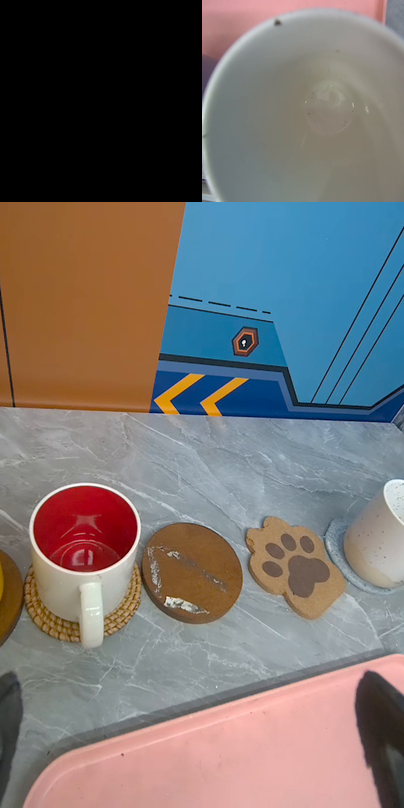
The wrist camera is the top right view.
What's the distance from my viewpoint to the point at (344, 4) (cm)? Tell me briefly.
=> The point at (344, 4) is at a depth of 13.1 cm.
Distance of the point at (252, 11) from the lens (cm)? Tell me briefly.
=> Seen from the camera, the point at (252, 11) lies at a depth of 15.8 cm.
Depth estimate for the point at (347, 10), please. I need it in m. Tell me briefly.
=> Relative to the camera, the point at (347, 10) sits at a depth of 0.130 m.
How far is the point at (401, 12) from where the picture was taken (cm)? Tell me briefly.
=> The depth of the point at (401, 12) is 12.2 cm.
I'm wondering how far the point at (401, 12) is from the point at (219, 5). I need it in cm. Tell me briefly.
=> A string stretched from the point at (219, 5) to the point at (401, 12) would measure 19.6 cm.
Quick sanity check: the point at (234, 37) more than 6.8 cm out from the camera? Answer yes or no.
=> yes
